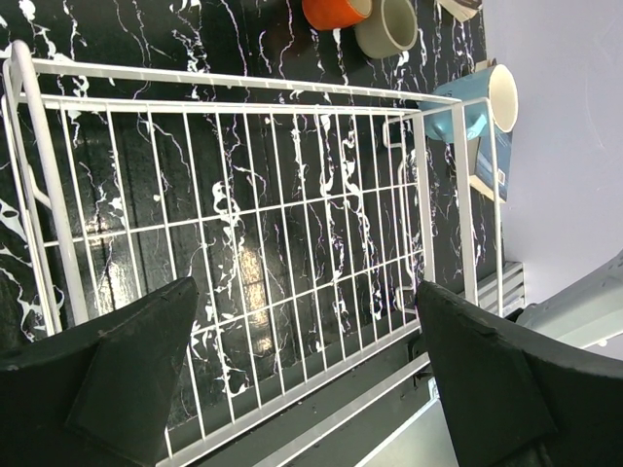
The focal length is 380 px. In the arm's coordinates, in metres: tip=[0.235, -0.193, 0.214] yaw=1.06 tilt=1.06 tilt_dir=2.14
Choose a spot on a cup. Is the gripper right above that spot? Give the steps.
Cup: pixel (387, 33)
Where the gripper would land: (144, 260)
Gap right in the picture ≈ 0.232 m
Gap up in the picture ≈ 0.248 m
Picture right, in the arm's axes = (cos(yaw), sin(yaw)) = (cos(1.06), sin(1.06)) = (0.489, 0.872)
Picture up, in the arm's axes = (-sin(yaw), cos(yaw)) = (-0.872, 0.489)
Move = gap right × picture right + gap up × picture up = 0.232 × (0.489, 0.872) + 0.248 × (-0.872, 0.489) = (-0.103, 0.324) m
New position = tip + move = (0.235, -0.193) + (-0.103, 0.324) = (0.132, 0.131) m
Length of the move = √((-0.103)² + 0.324²) = 0.340 m
Lined up (within 0.02 m)? 0.340 ≥ 0.02, so no
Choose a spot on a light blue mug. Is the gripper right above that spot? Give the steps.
Light blue mug: pixel (494, 83)
Where the gripper would land: (144, 260)
Gap right in the picture ≈ 0.368 m
Gap up in the picture ≈ 0.215 m
Picture right, in the arm's axes = (cos(yaw), sin(yaw)) = (cos(1.06), sin(1.06)) = (0.489, 0.872)
Picture up, in the arm's axes = (-sin(yaw), cos(yaw)) = (-0.872, 0.489)
Move = gap right × picture right + gap up × picture up = 0.368 × (0.489, 0.872) + 0.215 × (-0.872, 0.489) = (-0.008, 0.426) m
New position = tip + move = (0.235, -0.193) + (-0.008, 0.426) = (0.227, 0.233) m
Length of the move = √((-0.008)² + 0.426²) = 0.426 m
Lined up (within 0.02 m)? 0.426 ≥ 0.02, so no
